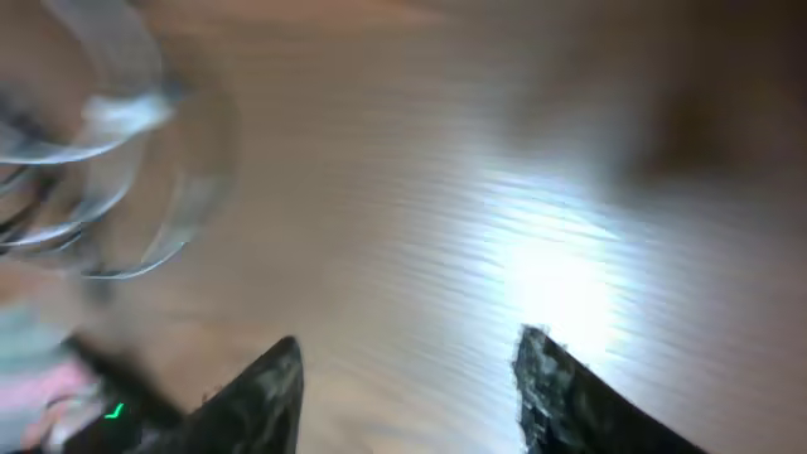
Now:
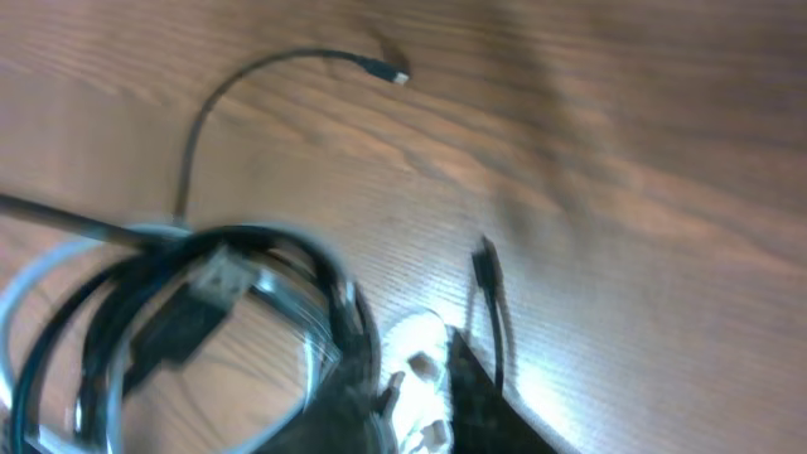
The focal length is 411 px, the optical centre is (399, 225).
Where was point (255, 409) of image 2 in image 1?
[170, 296]
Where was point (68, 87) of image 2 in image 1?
out of view
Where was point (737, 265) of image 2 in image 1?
[395, 35]
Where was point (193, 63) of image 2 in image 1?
out of view
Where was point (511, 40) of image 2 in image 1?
out of view
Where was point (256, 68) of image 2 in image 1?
out of view
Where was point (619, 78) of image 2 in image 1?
out of view
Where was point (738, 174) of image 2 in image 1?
out of view
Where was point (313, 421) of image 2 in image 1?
on the gripper
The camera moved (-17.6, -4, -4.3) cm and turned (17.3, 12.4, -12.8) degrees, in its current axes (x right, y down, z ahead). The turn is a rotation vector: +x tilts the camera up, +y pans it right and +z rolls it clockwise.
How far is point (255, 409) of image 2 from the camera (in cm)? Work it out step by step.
Match in image 1: (170, 296)
Lens distortion: small
Corrected for the turn = (170, 296) rotated by (-17.3, -12.4, 12.8) degrees = (-26, 379)
Parallax in x = -26 − 255 = -281 px
Pixels from centre = -26 − 399 = -425 px
Depth = (focal length × move right − pixels from centre × move ahead) / parallax = (411 × (-17.6) − (-425) × (-4.3)) / (-281) = (-7233.6 − 1827.5) / (-281) = -9061.1 / (-281) = 32.2 cm
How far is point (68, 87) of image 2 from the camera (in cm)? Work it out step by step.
Match in image 1: out of view, so can't triangulate
Depth by eye ≈ 42.2 cm
